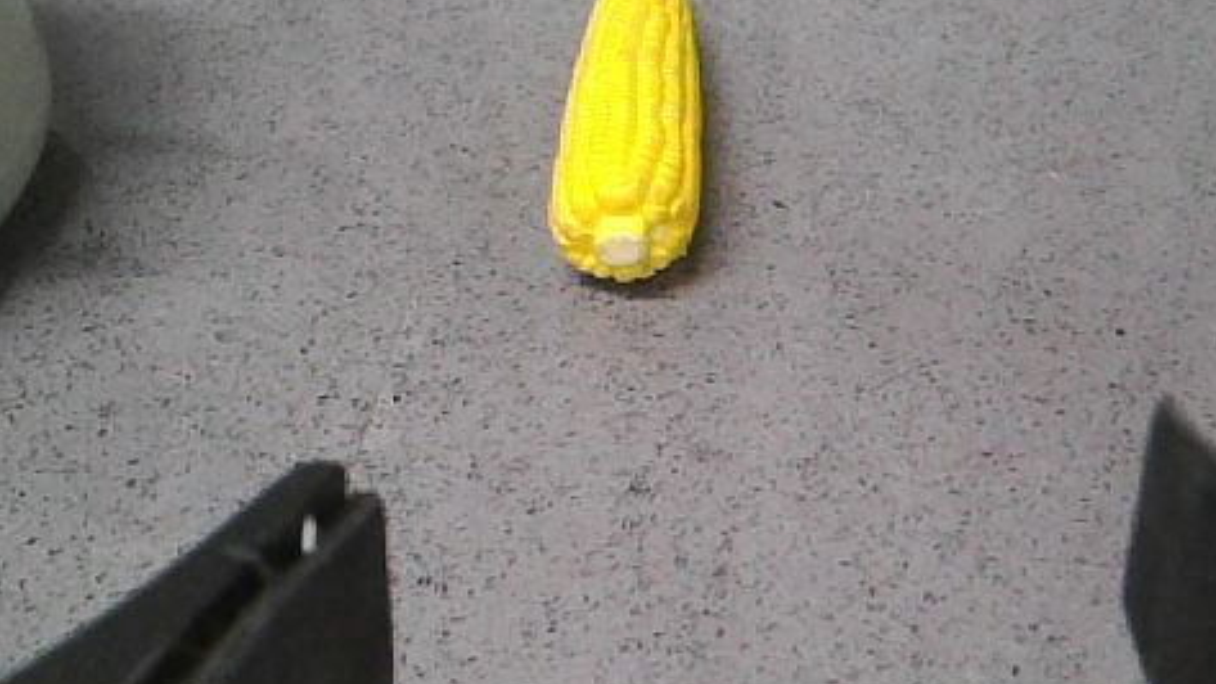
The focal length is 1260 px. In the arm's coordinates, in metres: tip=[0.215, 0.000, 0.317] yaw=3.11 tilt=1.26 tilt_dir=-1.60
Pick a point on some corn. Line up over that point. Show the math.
Corn: at (623, 207)
Where the gripper would land: below the picture
Error right in the picture ~ -0.040 m
Error up in the picture ~ 0.243 m
Picture right, in the arm's axes = (cos(yaw), sin(yaw)) = (cos(3.11), sin(3.11)) = (-1.000, 0.032)
Picture up, in the arm's axes = (-sin(yaw), cos(yaw)) = (-0.032, -1.000)
Move = error right * picture right + error up * picture up = -0.040 * (-1.000, 0.032) + 0.243 * (-0.032, -1.000) = (0.032, -0.244) m
Target = tip + move = (0.215, 0.000) + (0.032, -0.244) = (0.247, -0.244) m
Distance to move = sqrt(0.032**2 + (-0.244)**2) = 0.246 m
Lined up to begin with (within 0.02 m)? 0.246 >= 0.02, so no
